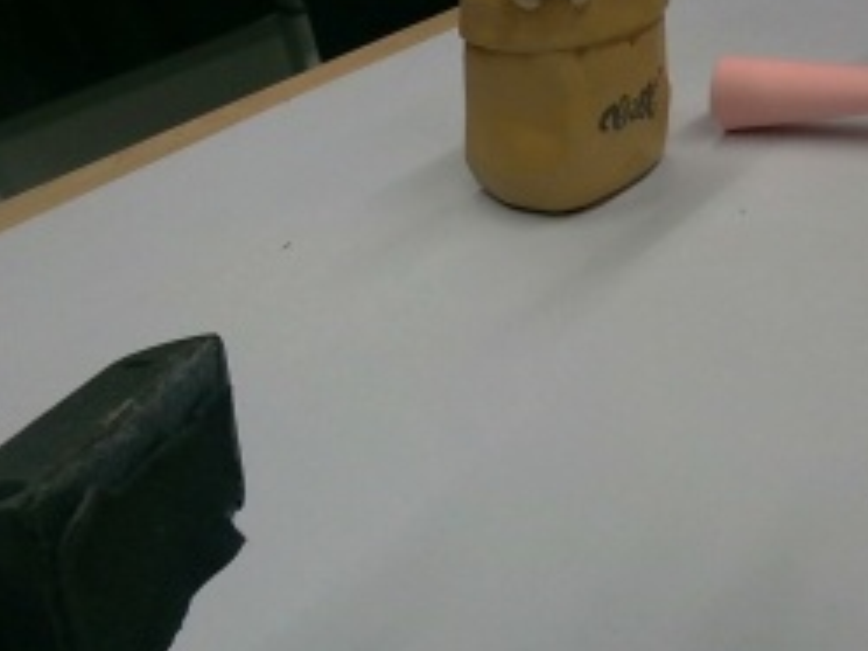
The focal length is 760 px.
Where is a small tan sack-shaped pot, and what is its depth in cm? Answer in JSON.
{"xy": [561, 57], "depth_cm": 25.6}
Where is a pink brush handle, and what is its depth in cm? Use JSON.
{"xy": [768, 92], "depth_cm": 30.8}
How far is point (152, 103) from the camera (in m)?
1.616
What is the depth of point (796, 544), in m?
0.169
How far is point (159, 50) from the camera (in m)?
1.634
